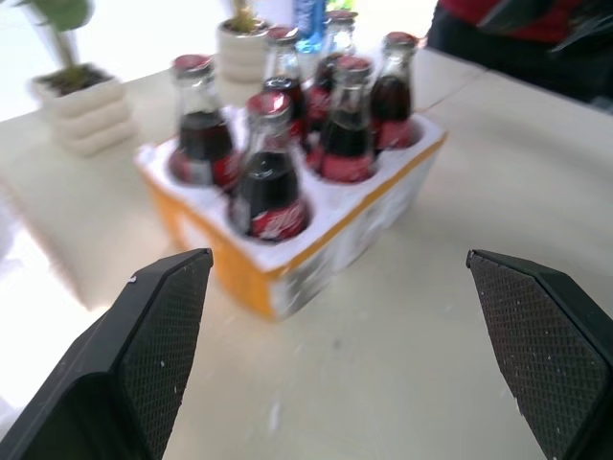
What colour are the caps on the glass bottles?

The bottle caps are red.

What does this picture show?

A blurry view of a white and orange carrier holding small glass bottles of dark drink on a pale tabletop, with two dark gripper fingers in the foreground and potted plants behind.

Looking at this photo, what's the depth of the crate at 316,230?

275 millimeters.

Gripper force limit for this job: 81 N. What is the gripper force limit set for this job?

81 N

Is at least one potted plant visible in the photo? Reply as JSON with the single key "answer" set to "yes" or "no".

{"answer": "yes"}

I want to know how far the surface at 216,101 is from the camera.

290 millimeters.

